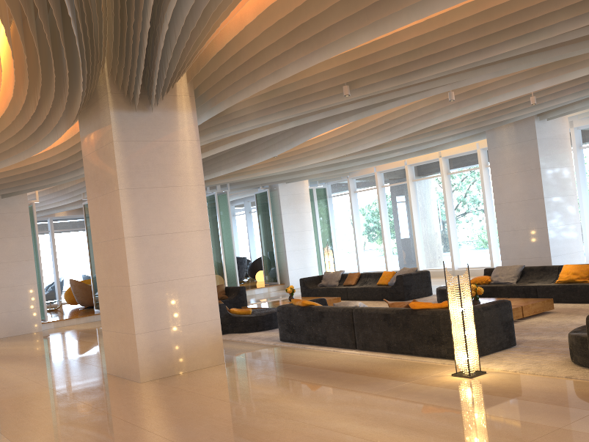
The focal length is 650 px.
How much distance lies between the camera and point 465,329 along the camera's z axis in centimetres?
731

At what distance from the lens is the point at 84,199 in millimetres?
18171

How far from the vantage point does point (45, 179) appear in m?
14.4

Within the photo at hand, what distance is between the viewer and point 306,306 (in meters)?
9.68

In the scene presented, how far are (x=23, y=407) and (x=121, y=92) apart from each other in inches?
161

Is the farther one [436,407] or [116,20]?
[116,20]

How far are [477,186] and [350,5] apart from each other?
13.0 meters

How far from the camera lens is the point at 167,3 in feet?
17.3

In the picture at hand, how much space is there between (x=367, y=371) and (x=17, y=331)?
12.0m

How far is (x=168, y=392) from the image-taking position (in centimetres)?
750

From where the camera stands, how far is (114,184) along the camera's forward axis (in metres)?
8.42

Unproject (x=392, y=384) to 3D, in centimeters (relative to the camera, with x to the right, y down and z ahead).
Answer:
(100, 168, 668)

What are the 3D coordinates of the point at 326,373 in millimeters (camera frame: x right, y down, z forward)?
(368, 1785, 7577)

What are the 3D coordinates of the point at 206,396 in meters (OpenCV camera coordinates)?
(-0.97, 1.93, 7.09)

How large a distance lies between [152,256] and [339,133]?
7.22m

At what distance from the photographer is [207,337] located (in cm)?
886

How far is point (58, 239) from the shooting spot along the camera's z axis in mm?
24707

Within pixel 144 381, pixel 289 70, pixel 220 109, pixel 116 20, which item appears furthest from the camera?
pixel 220 109

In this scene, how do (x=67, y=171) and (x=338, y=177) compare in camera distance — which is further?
(x=338, y=177)

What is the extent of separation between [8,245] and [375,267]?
11.5m

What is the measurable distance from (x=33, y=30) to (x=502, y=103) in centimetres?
931

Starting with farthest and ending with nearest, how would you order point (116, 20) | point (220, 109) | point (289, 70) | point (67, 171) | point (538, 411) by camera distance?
point (67, 171)
point (220, 109)
point (289, 70)
point (116, 20)
point (538, 411)

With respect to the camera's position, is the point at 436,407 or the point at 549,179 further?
the point at 549,179
